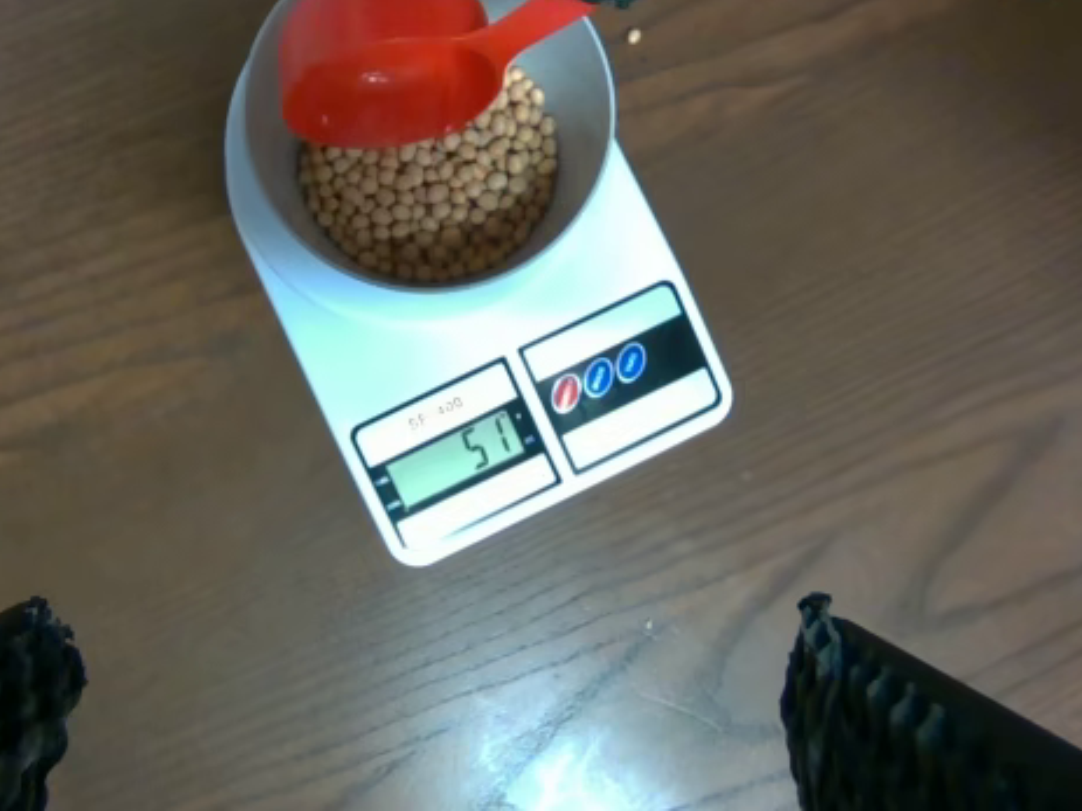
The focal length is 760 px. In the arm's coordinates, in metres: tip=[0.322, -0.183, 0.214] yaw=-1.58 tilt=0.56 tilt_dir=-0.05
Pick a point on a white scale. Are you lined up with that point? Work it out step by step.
White scale: at (508, 386)
Going straight down, the gripper lands at: (421, 531)
Offset right in the image ≈ 0.033 m
Offset up in the image ≈ 0.057 m
Image right, in the arm's axes = (cos(yaw), sin(yaw)) = (cos(-1.58), sin(-1.58)) = (-0.009, -1.000)
Image up, in the arm's axes = (-sin(yaw), cos(yaw)) = (1.000, -0.009)
Move = offset right × image right + offset up × image up = 0.033 × (-0.009, -1.000) + 0.057 × (1.000, -0.009) = (0.057, -0.034) m
Goal = tip + move = (0.322, -0.183) + (0.057, -0.034) = (0.379, -0.217) m
Length of the move = √(0.057² + (-0.034)²) = 0.066 m
Lined up (within 0.02 m)? 0.066 ≥ 0.02, so no
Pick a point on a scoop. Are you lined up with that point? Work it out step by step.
Scoop: at (398, 59)
Going straight down, the gripper lands at: (421, 531)
Offset right in the image ≈ -0.009 m
Offset up in the image ≈ 0.132 m
Image right, in the arm's axes = (cos(yaw), sin(yaw)) = (cos(-1.58), sin(-1.58)) = (-0.009, -1.000)
Image up, in the arm's axes = (-sin(yaw), cos(yaw)) = (1.000, -0.009)
Move = offset right × image right + offset up × image up = -0.009 × (-0.009, -1.000) + 0.132 × (1.000, -0.009) = (0.132, 0.008) m
Goal = tip + move = (0.322, -0.183) + (0.132, 0.008) = (0.454, -0.175) m
Length of the move = √(0.132² + 0.008²) = 0.132 m
Lined up (within 0.02 m)? 0.132 ≥ 0.02, so no
